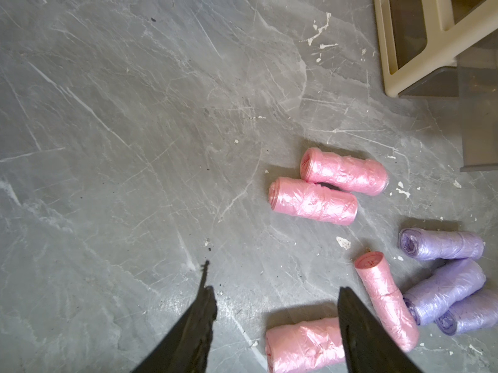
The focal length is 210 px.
Query: Which way would a fan aimed from the pink roll at x=371, y=264 at the lilac roll at x=458, y=278 push the air, right or left as seen by the camera?
Result: Right.
Query: Which side of the pink roll at x=371, y=264, right or left in the camera view, faces away from the lilac roll at x=458, y=278?
Result: Left.
